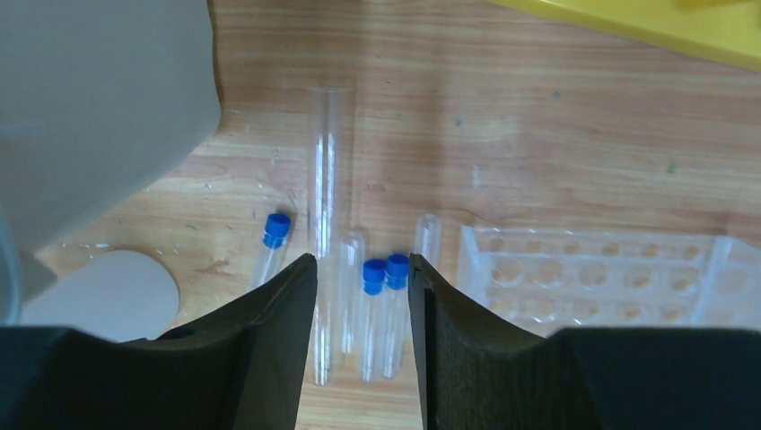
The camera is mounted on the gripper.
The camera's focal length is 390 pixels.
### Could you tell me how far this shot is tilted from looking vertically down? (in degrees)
23

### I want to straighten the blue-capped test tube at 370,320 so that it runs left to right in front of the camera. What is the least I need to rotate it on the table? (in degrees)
88

